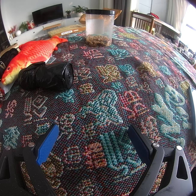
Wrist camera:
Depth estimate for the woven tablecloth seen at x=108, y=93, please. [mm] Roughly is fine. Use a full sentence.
In this image, the depth of the woven tablecloth seen at x=108, y=93 is roughly 148 millimetres.
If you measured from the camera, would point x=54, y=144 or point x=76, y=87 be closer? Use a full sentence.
Depth-wise, of point x=54, y=144 and point x=76, y=87, the nearer is point x=54, y=144.
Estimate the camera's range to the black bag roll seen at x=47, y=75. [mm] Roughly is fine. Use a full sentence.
In this image, the depth of the black bag roll seen at x=47, y=75 is roughly 120 millimetres.
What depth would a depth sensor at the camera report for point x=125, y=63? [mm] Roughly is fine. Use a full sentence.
Point x=125, y=63 has a depth from the camera of 204 millimetres.
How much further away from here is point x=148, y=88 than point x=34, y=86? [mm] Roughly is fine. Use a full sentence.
With point x=34, y=86 set to zero depth, point x=148, y=88 sits at 23 millimetres.
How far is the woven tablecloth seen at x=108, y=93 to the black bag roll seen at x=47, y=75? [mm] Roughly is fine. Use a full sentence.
Taking depth into account, the woven tablecloth seen at x=108, y=93 and the black bag roll seen at x=47, y=75 are 100 millimetres apart.
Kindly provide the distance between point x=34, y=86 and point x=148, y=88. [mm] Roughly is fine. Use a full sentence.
Measured in 3D, the distance from point x=34, y=86 to point x=148, y=88 is 208 millimetres.
